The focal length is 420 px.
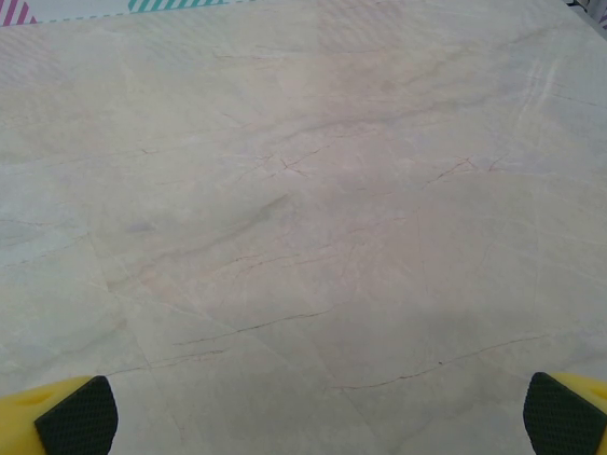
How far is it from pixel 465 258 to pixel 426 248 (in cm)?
1.8

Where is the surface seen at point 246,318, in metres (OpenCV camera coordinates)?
(-0.024, 0.039, 0.179)

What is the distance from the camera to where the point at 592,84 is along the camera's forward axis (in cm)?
26.8

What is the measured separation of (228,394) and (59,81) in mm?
272

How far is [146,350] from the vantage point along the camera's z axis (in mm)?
173

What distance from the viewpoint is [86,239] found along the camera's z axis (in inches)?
8.40

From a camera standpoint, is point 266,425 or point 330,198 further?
point 330,198

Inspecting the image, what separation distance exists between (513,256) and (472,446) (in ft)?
0.286

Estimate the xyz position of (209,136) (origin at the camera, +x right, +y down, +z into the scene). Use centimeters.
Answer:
(-5.7, -5.5, 25.9)

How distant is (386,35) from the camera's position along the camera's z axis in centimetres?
32.4

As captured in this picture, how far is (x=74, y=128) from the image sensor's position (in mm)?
274

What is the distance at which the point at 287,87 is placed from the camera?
0.287m

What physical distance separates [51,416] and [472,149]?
22.8 cm

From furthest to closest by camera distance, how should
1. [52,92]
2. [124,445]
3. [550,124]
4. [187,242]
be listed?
[52,92], [550,124], [187,242], [124,445]

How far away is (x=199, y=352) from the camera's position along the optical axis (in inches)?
6.73

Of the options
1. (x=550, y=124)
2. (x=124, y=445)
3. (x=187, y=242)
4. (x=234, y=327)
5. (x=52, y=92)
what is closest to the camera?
(x=124, y=445)

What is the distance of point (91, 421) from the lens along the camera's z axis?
0.085 metres

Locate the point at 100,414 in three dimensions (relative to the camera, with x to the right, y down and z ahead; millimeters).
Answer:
(-42, 39, 88)

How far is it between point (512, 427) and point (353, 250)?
0.309 ft

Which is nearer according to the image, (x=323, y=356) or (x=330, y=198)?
(x=323, y=356)

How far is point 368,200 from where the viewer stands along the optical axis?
21.8 cm

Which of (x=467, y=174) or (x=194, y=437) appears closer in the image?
(x=194, y=437)

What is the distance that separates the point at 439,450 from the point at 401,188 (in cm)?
12.5
